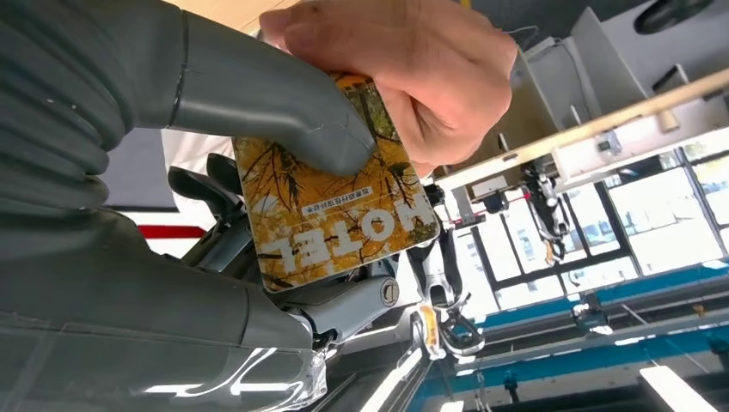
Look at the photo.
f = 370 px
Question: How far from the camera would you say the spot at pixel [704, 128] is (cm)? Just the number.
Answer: 230.8

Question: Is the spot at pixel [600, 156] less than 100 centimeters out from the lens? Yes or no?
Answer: No

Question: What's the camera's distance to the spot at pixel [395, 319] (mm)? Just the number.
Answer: 6925

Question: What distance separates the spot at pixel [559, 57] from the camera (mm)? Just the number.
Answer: 2614

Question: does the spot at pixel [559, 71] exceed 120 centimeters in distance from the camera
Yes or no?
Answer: Yes

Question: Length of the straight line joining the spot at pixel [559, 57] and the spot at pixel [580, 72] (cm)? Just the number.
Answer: 18.2

